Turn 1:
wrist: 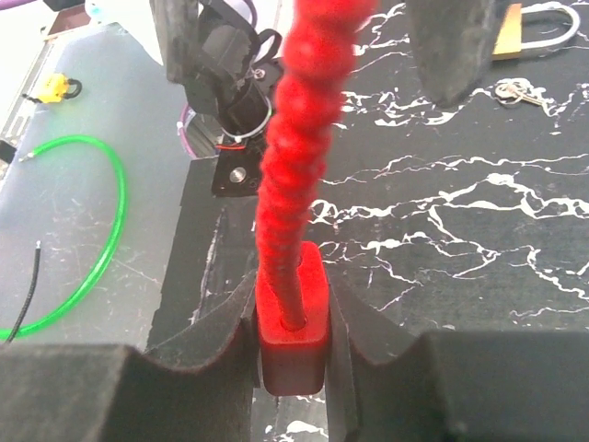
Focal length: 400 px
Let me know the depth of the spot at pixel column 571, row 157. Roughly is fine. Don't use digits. thirty-three centimetres
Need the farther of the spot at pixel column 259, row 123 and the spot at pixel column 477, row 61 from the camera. the spot at pixel column 259, row 123
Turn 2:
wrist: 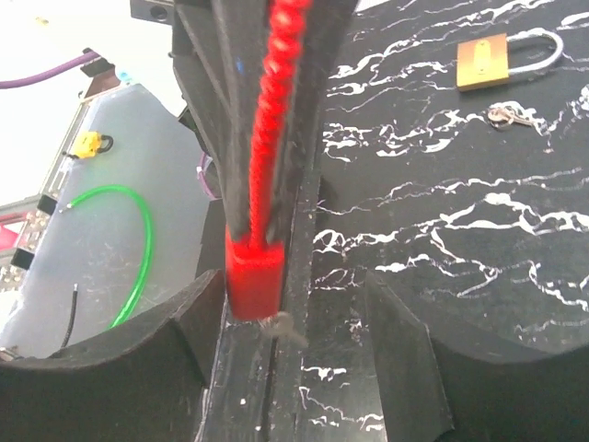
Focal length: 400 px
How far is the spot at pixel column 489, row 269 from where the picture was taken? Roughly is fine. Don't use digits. thirty-four centimetres
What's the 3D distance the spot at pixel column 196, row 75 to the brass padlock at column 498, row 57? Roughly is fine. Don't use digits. thirty-eight centimetres
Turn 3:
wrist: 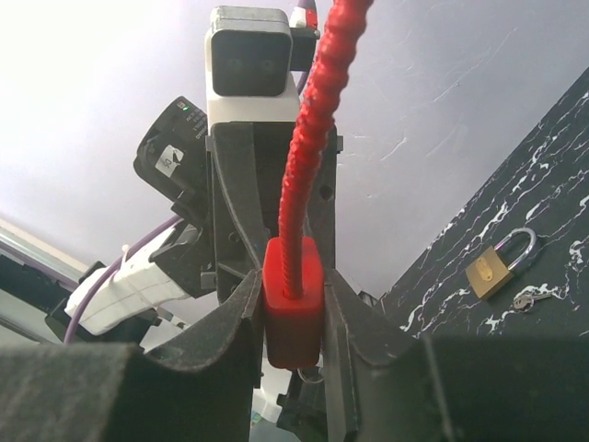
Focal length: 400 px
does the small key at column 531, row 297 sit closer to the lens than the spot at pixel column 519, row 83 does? yep
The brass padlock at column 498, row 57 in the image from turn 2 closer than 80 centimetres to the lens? yep
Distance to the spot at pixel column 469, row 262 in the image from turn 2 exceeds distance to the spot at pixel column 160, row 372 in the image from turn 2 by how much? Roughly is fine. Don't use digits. twenty-six centimetres
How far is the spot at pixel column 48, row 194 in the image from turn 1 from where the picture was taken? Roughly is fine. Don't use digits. fifty-nine centimetres
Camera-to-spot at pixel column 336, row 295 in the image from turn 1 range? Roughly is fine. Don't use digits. eleven centimetres
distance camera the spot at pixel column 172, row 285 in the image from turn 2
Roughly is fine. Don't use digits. fifty centimetres
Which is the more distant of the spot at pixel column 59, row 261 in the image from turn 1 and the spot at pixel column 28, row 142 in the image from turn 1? the spot at pixel column 28, row 142 in the image from turn 1
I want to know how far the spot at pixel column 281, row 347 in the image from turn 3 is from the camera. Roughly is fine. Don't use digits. twelve centimetres
